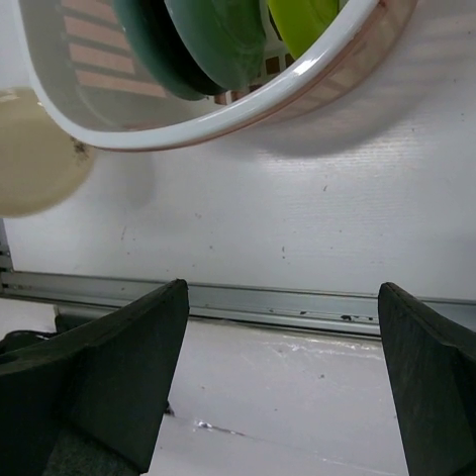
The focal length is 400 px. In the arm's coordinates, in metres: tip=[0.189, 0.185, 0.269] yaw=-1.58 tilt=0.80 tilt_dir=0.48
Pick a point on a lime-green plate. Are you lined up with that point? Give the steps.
Lime-green plate: pixel (302, 20)
Going straight down, the gripper lands at: (411, 215)
Error right in the image ≈ -0.055 m
Error up in the image ≈ 0.142 m
Image right, in the arm's axes = (cos(yaw), sin(yaw)) = (cos(-1.58), sin(-1.58)) = (-0.009, -1.000)
Image up, in the arm's axes = (-sin(yaw), cos(yaw)) = (1.000, -0.009)
Move = error right * image right + error up * image up = -0.055 * (-0.009, -1.000) + 0.142 * (1.000, -0.009) = (0.142, 0.054) m
New position = tip + move = (0.189, 0.185) + (0.142, 0.054) = (0.331, 0.239) m
Distance to move = sqrt(0.142^2 + 0.054^2) = 0.152 m
Lined up (within 0.02 m)? 0.152 >= 0.02, so no
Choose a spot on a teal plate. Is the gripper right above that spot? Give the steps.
Teal plate: pixel (221, 32)
Going straight down, the gripper lands at: (411, 215)
Error right in the image ≈ -0.123 m
Error up in the image ≈ 0.144 m
Image right, in the arm's axes = (cos(yaw), sin(yaw)) = (cos(-1.58), sin(-1.58)) = (-0.009, -1.000)
Image up, in the arm's axes = (-sin(yaw), cos(yaw)) = (1.000, -0.009)
Move = error right * image right + error up * image up = -0.123 * (-0.009, -1.000) + 0.144 * (1.000, -0.009) = (0.145, 0.122) m
New position = tip + move = (0.189, 0.185) + (0.145, 0.122) = (0.334, 0.307) m
Distance to move = sqrt(0.145^2 + 0.122^2) = 0.189 m
Lined up (within 0.02 m)? 0.189 >= 0.02, so no
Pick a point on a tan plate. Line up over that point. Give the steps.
Tan plate: pixel (37, 164)
Going straight down, the gripper lands at: (411, 215)
Error right in the image ≈ -0.383 m
Error up in the image ≈ 0.048 m
Image right, in the arm's axes = (cos(yaw), sin(yaw)) = (cos(-1.58), sin(-1.58)) = (-0.009, -1.000)
Image up, in the arm's axes = (-sin(yaw), cos(yaw)) = (1.000, -0.009)
Move = error right * image right + error up * image up = -0.383 * (-0.009, -1.000) + 0.048 * (1.000, -0.009) = (0.051, 0.383) m
New position = tip + move = (0.189, 0.185) + (0.051, 0.383) = (0.240, 0.568) m
Distance to move = sqrt(0.051^2 + 0.383^2) = 0.386 m
Lined up already (within 0.02 m)? 0.386 >= 0.02, so no
